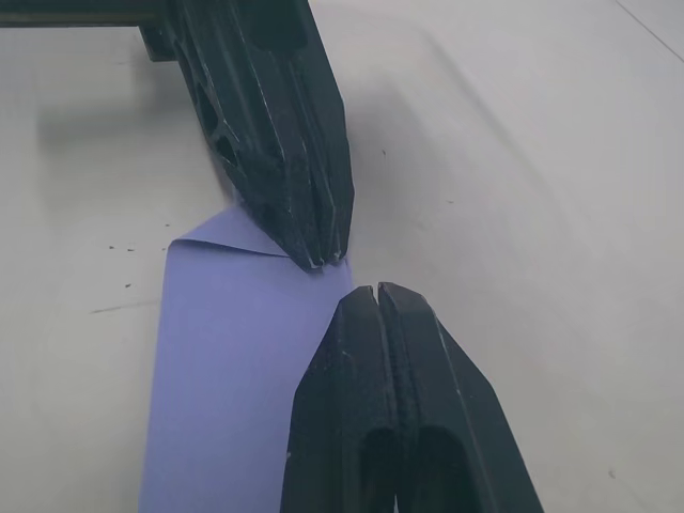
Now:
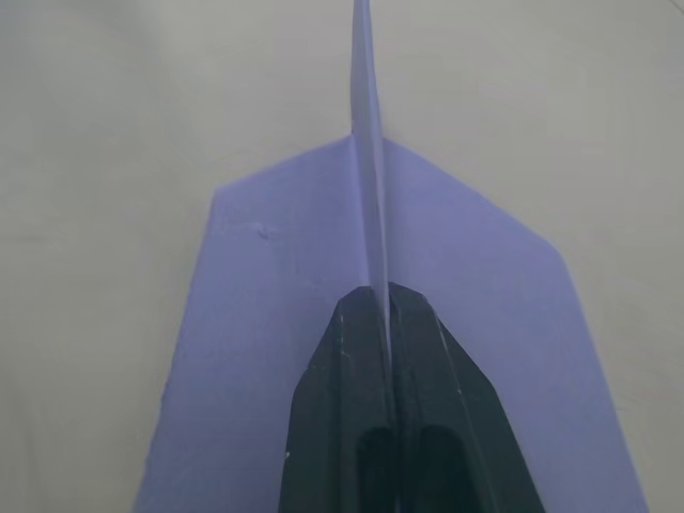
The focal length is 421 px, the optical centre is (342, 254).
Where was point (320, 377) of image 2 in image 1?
on the gripper
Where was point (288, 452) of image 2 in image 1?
on the gripper
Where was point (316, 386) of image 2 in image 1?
on the gripper
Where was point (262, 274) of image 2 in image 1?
hidden
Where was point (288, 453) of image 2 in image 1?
on the gripper
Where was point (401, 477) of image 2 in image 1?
on the gripper
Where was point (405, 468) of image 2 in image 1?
on the gripper
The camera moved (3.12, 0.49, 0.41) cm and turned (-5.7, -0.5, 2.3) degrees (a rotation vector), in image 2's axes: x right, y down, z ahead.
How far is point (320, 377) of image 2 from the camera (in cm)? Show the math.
Same point in image 1: it moves with the camera, so can't triangulate
Depth ≈ 6.6 cm
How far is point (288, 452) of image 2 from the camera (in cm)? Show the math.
Same point in image 1: it moves with the camera, so can't triangulate
Depth ≈ 5.7 cm
